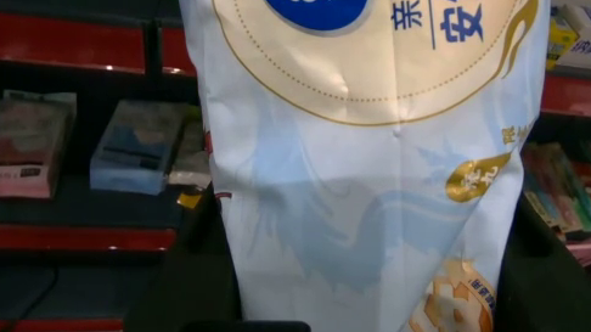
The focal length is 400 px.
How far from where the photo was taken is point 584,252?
49.9cm

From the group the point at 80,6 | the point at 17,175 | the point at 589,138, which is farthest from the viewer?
the point at 589,138

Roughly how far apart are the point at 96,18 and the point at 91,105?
1.524ft

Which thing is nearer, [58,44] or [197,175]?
[58,44]

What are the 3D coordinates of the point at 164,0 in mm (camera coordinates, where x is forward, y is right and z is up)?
(373, -121, 152)

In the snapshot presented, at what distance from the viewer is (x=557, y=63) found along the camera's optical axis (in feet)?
1.31

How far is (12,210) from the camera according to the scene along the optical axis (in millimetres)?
661

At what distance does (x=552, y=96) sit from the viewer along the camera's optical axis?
0.41m

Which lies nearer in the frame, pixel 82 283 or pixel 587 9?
pixel 587 9

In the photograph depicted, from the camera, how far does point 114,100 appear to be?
0.77m

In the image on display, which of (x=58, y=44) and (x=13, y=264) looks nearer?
(x=58, y=44)

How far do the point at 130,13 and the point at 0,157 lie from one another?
0.46m

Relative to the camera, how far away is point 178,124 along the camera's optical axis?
29.17 inches

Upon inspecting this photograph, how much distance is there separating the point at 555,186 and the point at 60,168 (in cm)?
92.1

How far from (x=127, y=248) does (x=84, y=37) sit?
43.6 cm

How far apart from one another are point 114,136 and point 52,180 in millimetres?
114

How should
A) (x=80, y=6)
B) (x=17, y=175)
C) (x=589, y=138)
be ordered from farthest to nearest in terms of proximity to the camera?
1. (x=589, y=138)
2. (x=17, y=175)
3. (x=80, y=6)

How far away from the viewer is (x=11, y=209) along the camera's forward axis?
66.2 centimetres

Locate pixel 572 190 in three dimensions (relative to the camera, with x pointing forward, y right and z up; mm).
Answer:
(790, 565, -51)

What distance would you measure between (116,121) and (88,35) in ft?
1.29

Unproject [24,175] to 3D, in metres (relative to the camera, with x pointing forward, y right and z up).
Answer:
(0.651, -0.420, -0.015)

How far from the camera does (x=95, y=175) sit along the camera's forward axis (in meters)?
0.67

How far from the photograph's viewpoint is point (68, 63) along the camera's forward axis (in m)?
0.36
